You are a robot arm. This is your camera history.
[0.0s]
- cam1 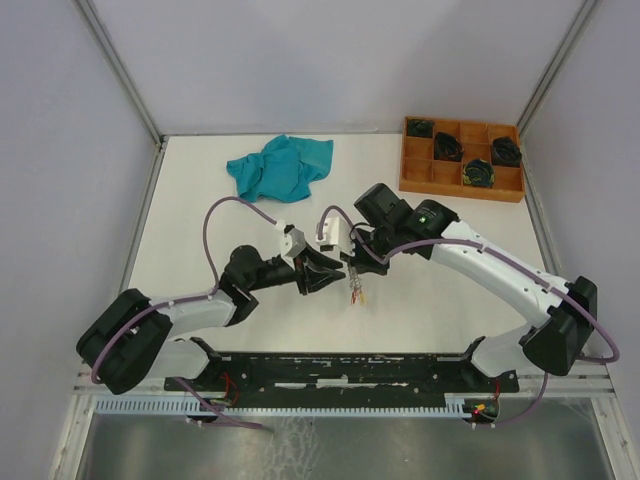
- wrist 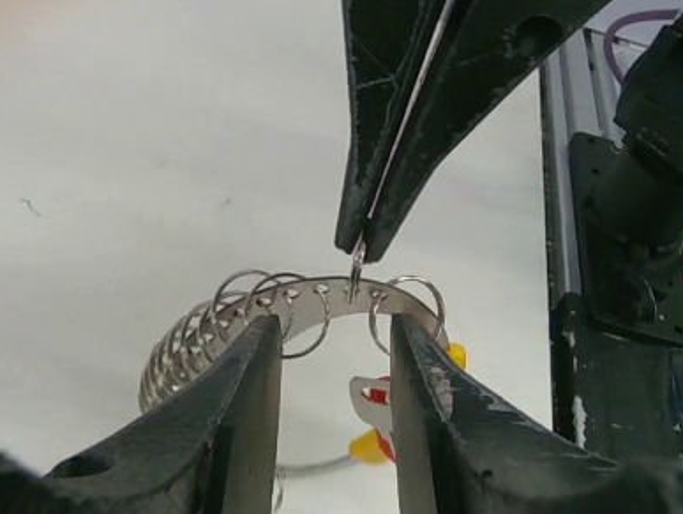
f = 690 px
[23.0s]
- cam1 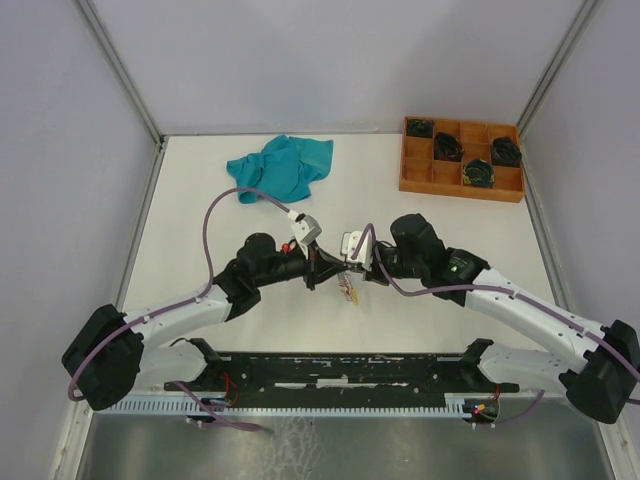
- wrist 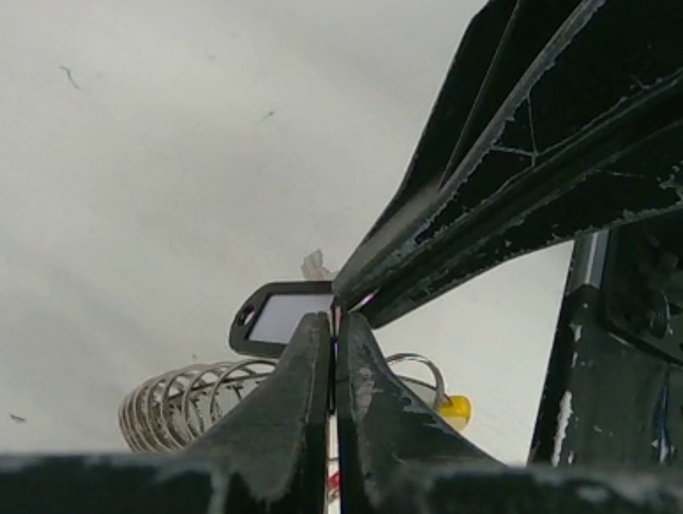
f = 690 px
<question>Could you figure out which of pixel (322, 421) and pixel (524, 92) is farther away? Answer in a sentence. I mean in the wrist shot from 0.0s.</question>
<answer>Pixel (524, 92) is the more distant one.</answer>
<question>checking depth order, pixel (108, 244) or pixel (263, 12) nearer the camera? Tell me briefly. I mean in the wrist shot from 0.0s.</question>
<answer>Pixel (108, 244).</answer>
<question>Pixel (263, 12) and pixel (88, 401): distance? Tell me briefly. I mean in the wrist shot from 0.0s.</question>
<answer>About 15.3 inches, straight-line.</answer>
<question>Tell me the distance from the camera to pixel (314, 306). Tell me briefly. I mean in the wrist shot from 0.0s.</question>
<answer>7.1 inches, roughly.</answer>
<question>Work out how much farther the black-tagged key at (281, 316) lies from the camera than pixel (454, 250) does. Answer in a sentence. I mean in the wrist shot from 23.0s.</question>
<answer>The black-tagged key at (281, 316) is 1.9 inches farther back.</answer>
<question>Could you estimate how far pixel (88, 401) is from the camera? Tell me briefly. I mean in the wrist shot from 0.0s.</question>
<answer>12.4 inches from the camera.</answer>
